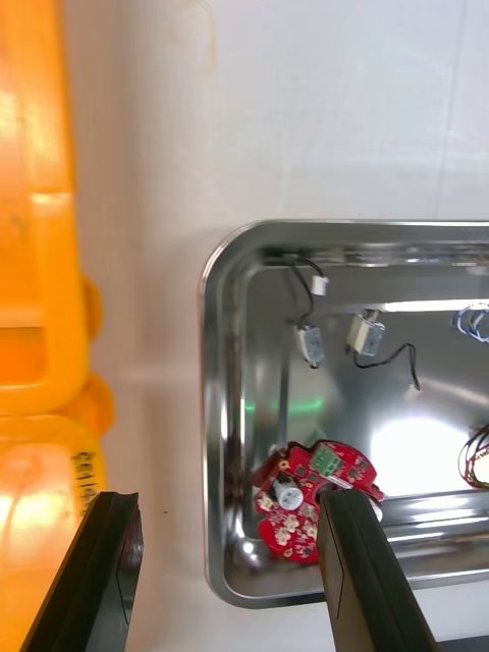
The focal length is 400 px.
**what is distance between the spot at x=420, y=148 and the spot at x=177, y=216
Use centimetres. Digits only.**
14.4

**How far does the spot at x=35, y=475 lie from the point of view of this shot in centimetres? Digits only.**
18.2

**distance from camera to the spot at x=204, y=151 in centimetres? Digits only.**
21.5

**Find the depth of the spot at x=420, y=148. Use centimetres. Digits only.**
22.7

